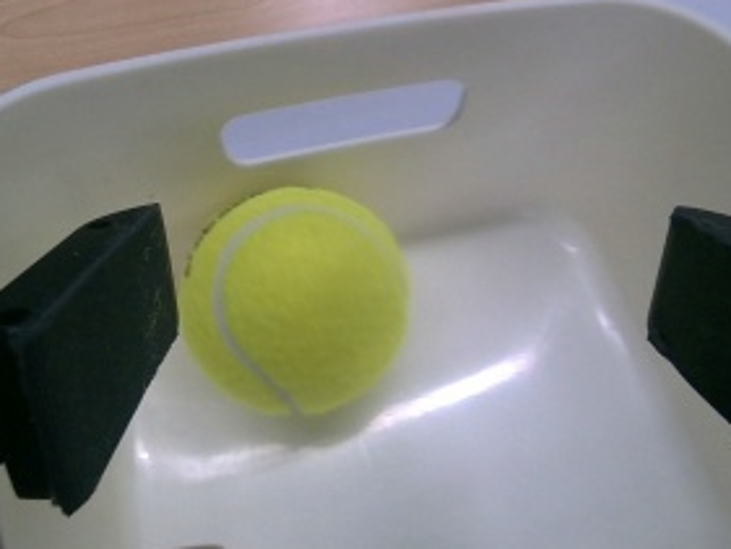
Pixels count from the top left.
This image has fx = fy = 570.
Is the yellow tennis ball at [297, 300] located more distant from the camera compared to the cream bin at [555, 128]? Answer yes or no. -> no
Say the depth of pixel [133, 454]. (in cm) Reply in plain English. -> Pixel [133, 454] lies at roughly 18.1cm from the camera.
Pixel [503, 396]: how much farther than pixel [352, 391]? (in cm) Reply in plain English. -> From the camera, pixel [503, 396] is more distant than pixel [352, 391] by 3.0cm.
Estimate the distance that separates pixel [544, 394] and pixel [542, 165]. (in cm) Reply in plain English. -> Pixel [542, 165] lies at a distance from pixel [544, 394] of about 8.0cm.
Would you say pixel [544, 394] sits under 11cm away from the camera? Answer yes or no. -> no
